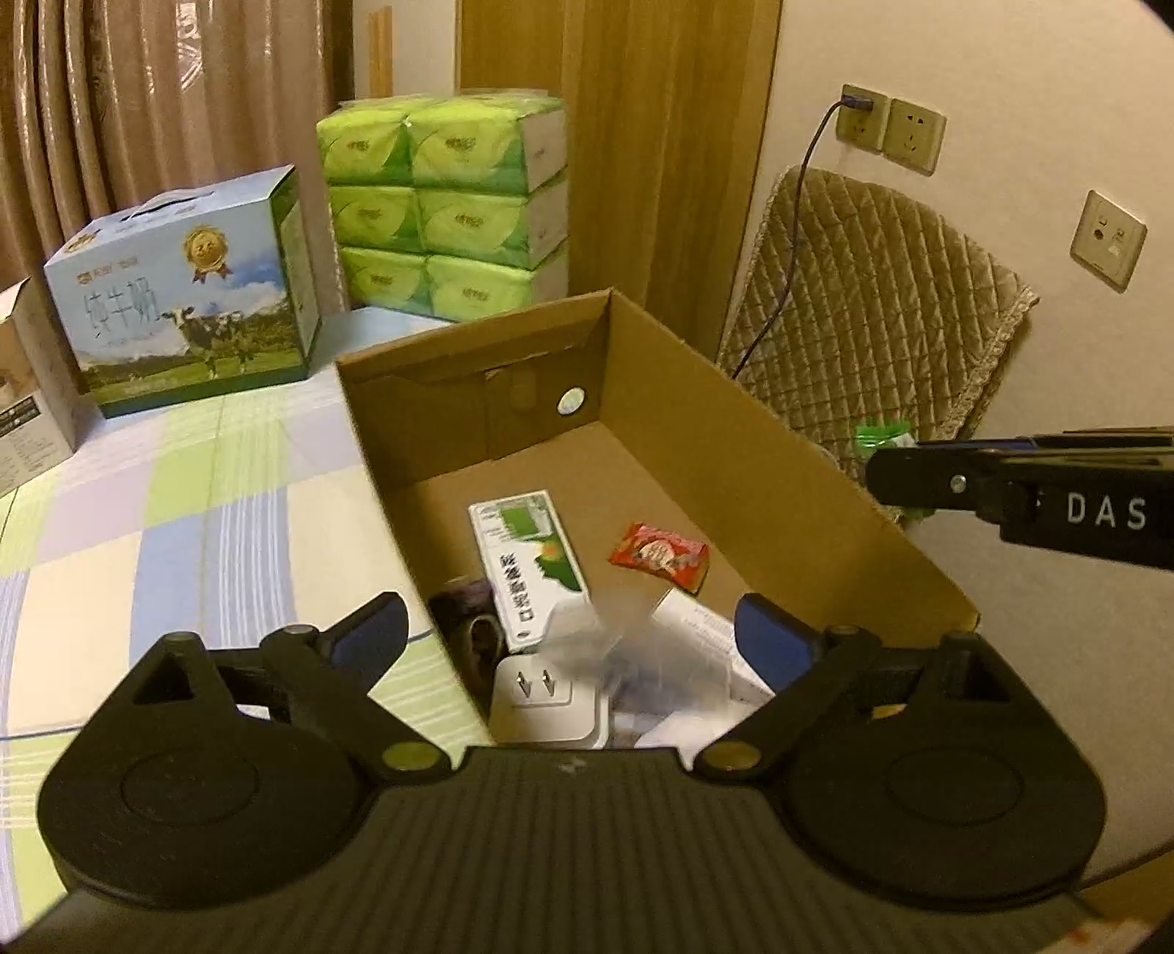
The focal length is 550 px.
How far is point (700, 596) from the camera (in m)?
0.365
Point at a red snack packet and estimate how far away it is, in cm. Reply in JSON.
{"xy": [660, 554], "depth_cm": 37.3}
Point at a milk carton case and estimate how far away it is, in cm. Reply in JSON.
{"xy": [185, 322], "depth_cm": 42.9}
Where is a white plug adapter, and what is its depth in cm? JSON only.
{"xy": [539, 697], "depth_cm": 26.7}
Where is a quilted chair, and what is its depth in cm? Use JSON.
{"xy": [866, 322], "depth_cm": 64.8}
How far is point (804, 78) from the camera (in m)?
0.628
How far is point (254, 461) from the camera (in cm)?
43.3
